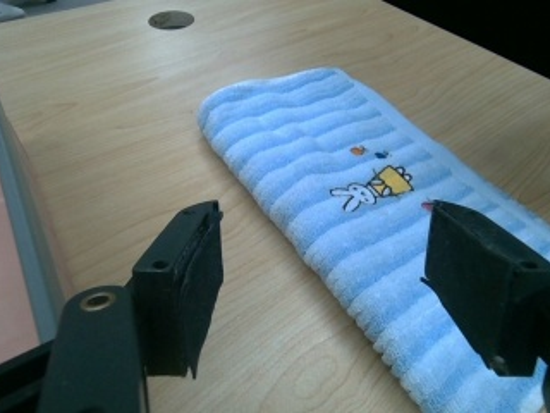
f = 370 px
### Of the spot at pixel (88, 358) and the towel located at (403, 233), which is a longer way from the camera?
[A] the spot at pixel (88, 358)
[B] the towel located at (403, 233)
B

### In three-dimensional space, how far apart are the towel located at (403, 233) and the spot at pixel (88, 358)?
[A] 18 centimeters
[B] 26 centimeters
A

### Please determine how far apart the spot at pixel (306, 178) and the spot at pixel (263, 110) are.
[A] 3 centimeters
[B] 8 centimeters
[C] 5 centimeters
B

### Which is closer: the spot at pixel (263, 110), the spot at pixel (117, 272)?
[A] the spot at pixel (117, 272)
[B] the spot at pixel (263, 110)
A

